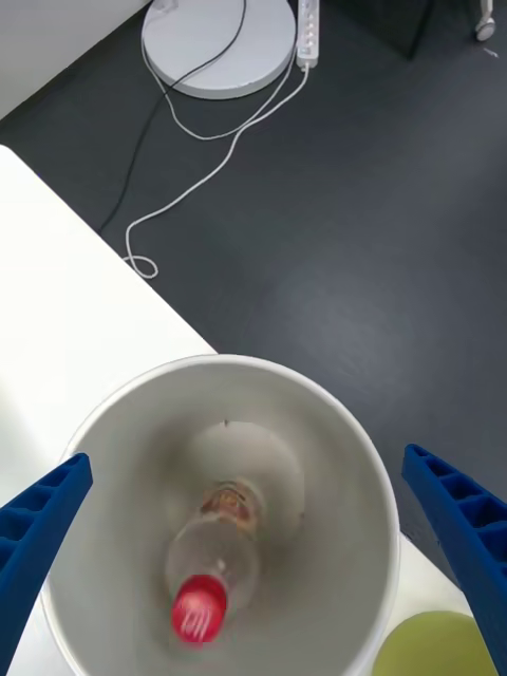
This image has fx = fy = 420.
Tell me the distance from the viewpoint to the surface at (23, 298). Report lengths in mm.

545 mm

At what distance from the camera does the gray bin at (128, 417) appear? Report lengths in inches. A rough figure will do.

11 in

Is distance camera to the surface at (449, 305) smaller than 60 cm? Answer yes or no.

no

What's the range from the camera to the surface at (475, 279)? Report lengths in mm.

1331 mm

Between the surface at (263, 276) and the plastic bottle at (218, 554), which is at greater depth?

the surface at (263, 276)

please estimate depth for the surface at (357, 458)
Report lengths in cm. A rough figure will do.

27 cm

